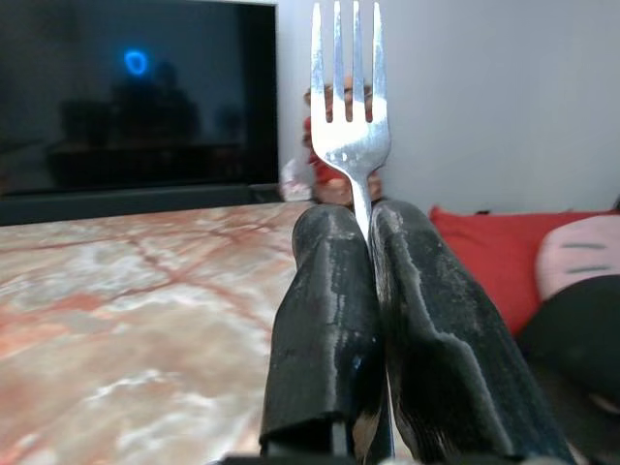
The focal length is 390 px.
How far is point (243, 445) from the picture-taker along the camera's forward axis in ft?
0.932

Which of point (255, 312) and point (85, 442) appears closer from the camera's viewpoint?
point (85, 442)

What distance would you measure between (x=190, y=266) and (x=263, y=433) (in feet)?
1.710

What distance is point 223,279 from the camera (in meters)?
0.528

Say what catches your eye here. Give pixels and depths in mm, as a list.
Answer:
- fork (353, 143): 115 mm

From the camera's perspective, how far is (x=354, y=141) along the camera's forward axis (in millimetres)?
115

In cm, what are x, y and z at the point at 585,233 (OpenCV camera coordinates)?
(59.7, 2.0, 81.2)

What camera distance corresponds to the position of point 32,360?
0.373m

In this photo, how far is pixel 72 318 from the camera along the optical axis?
17.41 inches

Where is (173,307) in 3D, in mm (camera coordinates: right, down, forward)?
(-159, 99, 461)

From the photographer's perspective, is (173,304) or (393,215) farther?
(173,304)

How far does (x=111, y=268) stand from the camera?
0.562 m

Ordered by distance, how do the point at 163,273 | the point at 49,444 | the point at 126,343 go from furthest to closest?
the point at 163,273
the point at 126,343
the point at 49,444

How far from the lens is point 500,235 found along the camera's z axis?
915mm

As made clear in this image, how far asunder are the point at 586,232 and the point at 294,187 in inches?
35.51

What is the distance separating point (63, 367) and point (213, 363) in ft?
0.466

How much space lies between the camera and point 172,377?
1.152ft

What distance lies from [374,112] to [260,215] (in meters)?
0.692
